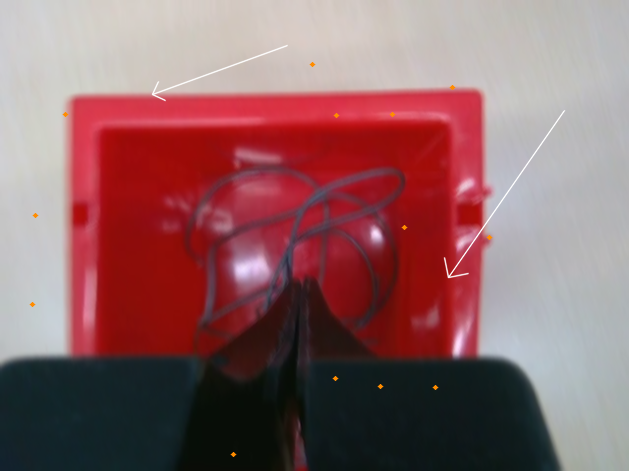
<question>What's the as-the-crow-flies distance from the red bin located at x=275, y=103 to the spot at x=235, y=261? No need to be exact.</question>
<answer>0.09 metres</answer>
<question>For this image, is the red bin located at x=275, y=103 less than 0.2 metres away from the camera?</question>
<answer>yes</answer>
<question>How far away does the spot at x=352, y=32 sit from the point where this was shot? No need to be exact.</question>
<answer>0.18 metres</answer>
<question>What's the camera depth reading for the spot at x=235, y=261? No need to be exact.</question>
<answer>0.18 metres</answer>
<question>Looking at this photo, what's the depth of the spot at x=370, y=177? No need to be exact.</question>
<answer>0.18 metres</answer>
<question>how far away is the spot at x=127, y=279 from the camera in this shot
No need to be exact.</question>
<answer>0.13 metres</answer>
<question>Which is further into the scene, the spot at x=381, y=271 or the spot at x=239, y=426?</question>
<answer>the spot at x=381, y=271</answer>
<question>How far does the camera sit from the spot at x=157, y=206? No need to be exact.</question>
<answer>0.15 metres</answer>
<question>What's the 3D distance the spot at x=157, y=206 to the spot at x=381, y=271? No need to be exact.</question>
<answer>0.10 metres</answer>
